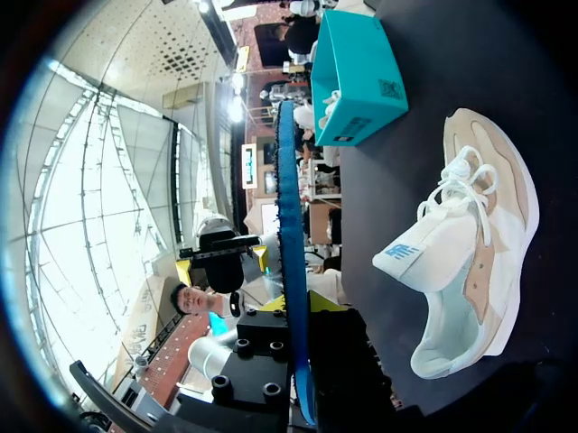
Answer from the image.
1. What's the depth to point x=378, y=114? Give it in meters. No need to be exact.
The camera is 0.32 meters from point x=378, y=114.
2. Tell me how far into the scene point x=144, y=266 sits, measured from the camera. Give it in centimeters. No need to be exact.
I'd say 375 centimeters.
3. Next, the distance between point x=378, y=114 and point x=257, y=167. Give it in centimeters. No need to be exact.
Estimated: 690 centimeters.
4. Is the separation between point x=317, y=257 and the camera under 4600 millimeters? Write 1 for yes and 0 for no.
1
